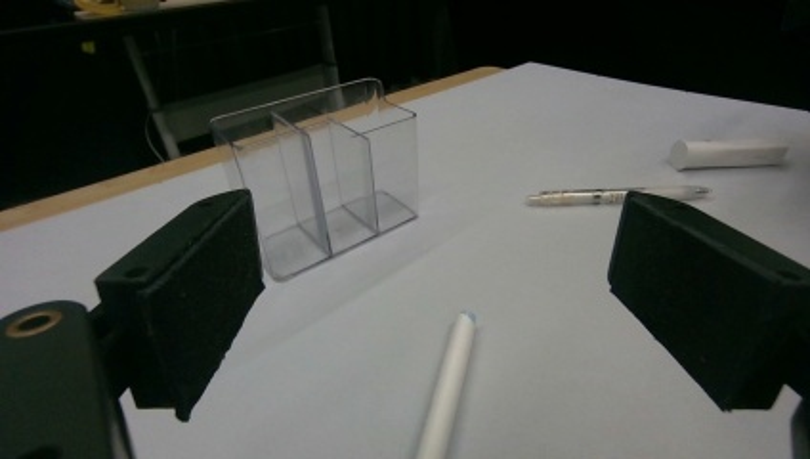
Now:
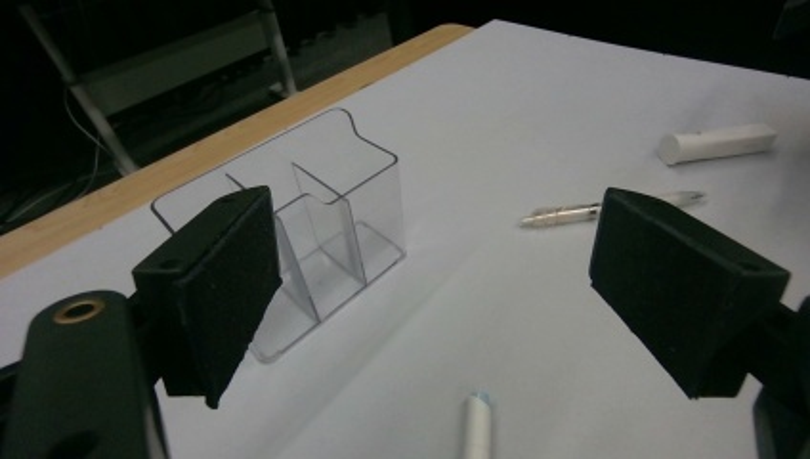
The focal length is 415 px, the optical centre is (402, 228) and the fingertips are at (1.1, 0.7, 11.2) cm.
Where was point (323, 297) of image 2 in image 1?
[338, 239]
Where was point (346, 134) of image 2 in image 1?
[373, 98]
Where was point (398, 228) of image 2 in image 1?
[414, 197]
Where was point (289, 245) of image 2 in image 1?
[316, 177]
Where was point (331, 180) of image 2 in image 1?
[354, 124]
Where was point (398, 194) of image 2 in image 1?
[414, 152]
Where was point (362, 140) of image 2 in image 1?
[385, 102]
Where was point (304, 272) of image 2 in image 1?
[326, 217]
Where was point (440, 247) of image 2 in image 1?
[450, 215]
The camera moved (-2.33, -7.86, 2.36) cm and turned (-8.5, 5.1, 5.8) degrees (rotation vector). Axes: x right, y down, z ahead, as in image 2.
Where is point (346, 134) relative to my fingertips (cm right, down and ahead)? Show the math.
Match in image 1: (373, 98)
Lens distortion: small
With the camera's turn undone = (373, 98) rotated by (8.5, -5.1, -5.8) degrees = (315, 30)
Disparity in y = 30 − 134 = -104 px
Pixels from centre = 30 − 228 = -198 px
Depth = (focal length × move down − pixels from centre × move ahead) ÷ disparity = (415 × (-7.86) − (-198) × 2.36) ÷ (-104) = (-3261.9 − (-467.28)) ÷ (-104) = -2794.62 ÷ (-104) = 26.9 cm
Right of the camera = (x − centre x) × depth ÷ focal length = (346 − 402) × 26.9 ÷ 415 = -3.6 cm
Down from the camera = (y − centre y) × depth ÷ focal length = (134 − 228) × 26.9 ÷ 415 = -6.1 cm
From the fingertips = (right, down, depth) − fingertips = (-3.6, -6.1, 26.9) − (1.1, 0.7, 11.2) = (-4.7, -6.8, 15.7) cm
If I closed now, would that point be between the fingertips? no
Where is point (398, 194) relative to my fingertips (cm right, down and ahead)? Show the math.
Match in image 1: (414, 152)
Lens distortion: small
With the camera's turn undone = (414, 152) rotated by (8.5, -5.1, -5.8) degrees = (365, 87)
Disparity in y = 87 − 194 = -107 px
Pixels from centre = 87 − 228 = -141 px
Depth = (focal length × move down − pixels from centre × move ahead) ÷ disparity = (415 × (-7.86) − (-141) × 2.36) ÷ (-107) = (-3261.9 − (-332.76)) ÷ (-107) = -2929.14 ÷ (-107) = 27.4 cm
Right of the camera = (x − centre x) × depth ÷ focal length = (398 − 402) × 27.4 ÷ 415 = -0.3 cm
Down from the camera = (y − centre y) × depth ÷ focal length = (194 − 228) × 27.4 ÷ 415 = -2.2 cm
From the fingertips = (right, down, depth) − fingertips = (-0.3, -2.2, 27.4) − (1.1, 0.7, 11.2) = (-1.4, -2.9, 16.2) cm
If I closed now, would that point be between the fingertips? no
